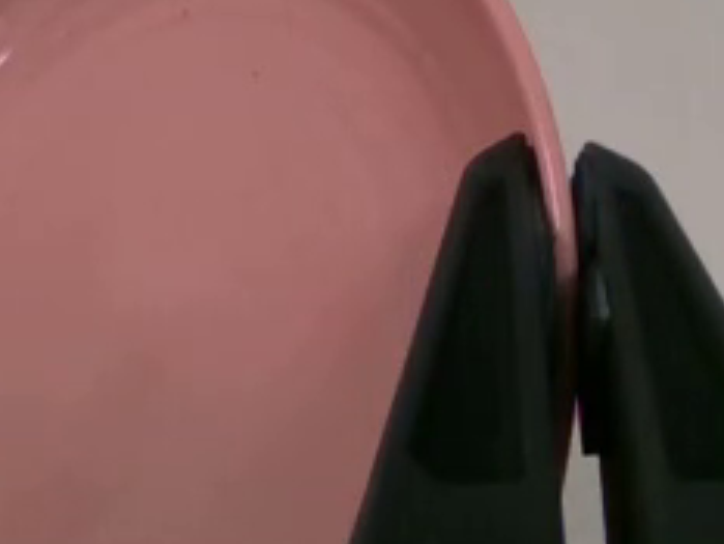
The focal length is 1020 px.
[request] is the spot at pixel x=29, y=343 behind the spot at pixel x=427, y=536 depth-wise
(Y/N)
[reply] Y.
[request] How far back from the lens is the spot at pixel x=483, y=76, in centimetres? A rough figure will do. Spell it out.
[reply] Thirteen centimetres.
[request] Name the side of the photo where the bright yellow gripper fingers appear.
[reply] The gripper fingers are on the right side, but they are black, not bright yellow.
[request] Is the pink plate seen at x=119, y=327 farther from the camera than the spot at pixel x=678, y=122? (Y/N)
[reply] N.
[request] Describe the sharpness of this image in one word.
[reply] Blurry
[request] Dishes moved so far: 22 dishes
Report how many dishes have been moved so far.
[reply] So far, 22 dishes have been moved.
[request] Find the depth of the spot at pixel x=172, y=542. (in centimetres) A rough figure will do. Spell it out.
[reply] Sixteen centimetres.
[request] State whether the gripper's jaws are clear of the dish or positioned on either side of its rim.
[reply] on either side of its rim
